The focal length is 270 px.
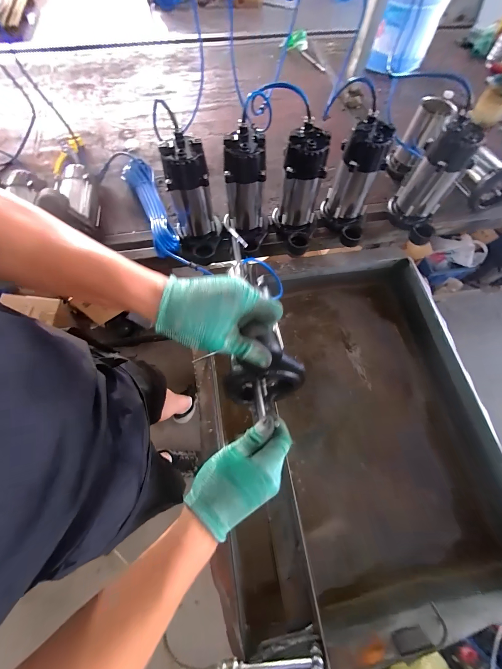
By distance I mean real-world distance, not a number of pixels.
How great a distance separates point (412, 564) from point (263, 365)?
0.656m

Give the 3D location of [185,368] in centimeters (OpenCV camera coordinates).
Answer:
(-30.8, 15.9, 127.2)

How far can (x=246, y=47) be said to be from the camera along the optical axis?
1103 mm

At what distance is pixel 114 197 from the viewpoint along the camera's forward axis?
80.9 centimetres

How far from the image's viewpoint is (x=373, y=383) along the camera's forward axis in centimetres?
77.3

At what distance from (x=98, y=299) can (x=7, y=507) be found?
0.179 m

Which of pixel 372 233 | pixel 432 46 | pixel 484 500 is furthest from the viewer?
pixel 432 46

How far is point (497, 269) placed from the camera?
1.449m

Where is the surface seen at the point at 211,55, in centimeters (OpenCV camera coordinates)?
(-15.8, -111.2, 108.5)

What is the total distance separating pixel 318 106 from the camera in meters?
1.042

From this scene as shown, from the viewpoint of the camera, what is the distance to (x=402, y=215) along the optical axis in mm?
724

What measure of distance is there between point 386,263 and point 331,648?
0.776 meters

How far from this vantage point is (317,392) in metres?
0.694

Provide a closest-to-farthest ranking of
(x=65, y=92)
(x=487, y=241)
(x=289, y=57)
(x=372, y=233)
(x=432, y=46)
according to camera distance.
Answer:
(x=372, y=233)
(x=65, y=92)
(x=289, y=57)
(x=432, y=46)
(x=487, y=241)

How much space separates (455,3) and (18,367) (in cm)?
221.0

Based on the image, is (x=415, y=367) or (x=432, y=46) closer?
(x=415, y=367)

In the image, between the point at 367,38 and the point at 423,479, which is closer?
the point at 423,479

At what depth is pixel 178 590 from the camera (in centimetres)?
26.3

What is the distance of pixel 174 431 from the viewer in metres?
1.255

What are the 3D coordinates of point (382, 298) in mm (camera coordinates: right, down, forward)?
(370, -101, 765)

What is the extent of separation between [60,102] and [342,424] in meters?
1.428

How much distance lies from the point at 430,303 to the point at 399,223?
24.7 cm

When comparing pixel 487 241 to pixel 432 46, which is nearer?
pixel 432 46
